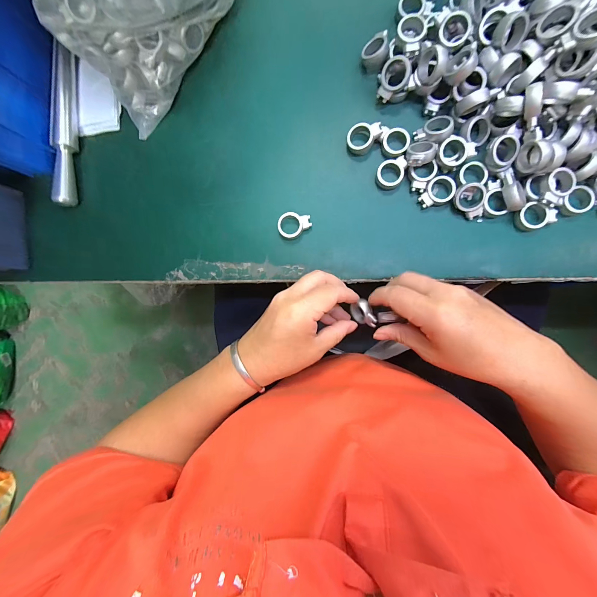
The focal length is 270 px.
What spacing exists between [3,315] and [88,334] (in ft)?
1.114

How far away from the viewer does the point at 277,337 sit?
22.3 cm

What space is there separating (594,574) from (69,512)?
10.97 inches

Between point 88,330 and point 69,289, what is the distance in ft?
0.642

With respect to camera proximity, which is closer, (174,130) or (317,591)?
(317,591)

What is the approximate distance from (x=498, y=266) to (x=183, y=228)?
0.333 metres

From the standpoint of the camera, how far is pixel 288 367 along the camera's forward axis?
232 mm

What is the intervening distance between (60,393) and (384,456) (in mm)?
1505

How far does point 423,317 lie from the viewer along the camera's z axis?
0.689 feet

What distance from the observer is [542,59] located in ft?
0.723

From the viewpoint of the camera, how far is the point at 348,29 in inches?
10.65

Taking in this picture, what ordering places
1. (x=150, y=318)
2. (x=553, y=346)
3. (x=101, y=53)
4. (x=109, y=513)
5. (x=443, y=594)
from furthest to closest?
1. (x=150, y=318)
2. (x=101, y=53)
3. (x=553, y=346)
4. (x=109, y=513)
5. (x=443, y=594)

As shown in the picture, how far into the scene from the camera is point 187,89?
288mm

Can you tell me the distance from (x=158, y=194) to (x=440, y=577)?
1.220ft

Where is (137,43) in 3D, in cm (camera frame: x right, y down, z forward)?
(-14.6, -23.1, 24.0)

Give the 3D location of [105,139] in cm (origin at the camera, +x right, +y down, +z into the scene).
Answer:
(-21.6, -17.8, 29.8)

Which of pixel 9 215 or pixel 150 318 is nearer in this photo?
pixel 9 215

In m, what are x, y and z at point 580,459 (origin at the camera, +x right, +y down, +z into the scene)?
(0.221, 0.126, 0.208)

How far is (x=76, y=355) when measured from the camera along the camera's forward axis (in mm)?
1142

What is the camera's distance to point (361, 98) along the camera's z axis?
0.274 m

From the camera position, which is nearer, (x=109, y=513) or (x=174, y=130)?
(x=109, y=513)

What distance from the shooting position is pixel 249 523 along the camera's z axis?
0.476 feet

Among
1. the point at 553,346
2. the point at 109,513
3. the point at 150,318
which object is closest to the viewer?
the point at 109,513
